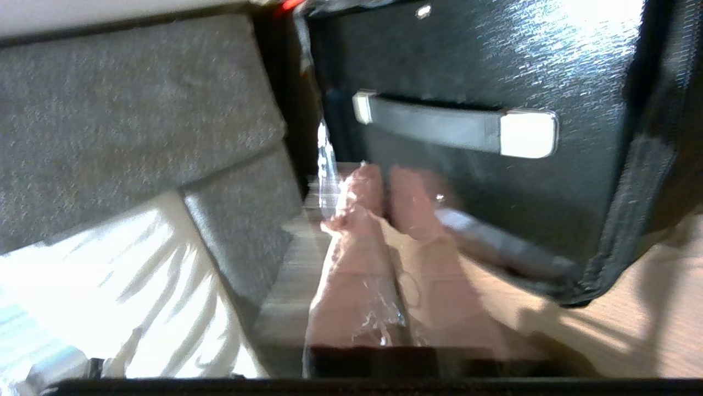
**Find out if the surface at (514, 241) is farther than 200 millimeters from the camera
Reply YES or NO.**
YES.

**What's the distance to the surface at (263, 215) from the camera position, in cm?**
72.3 centimeters.

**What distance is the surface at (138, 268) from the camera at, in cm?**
62.5 centimeters.

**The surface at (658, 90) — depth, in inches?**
5.9 inches.

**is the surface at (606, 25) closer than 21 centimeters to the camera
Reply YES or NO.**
YES.

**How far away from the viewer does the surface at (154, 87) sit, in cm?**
55.0 centimeters.

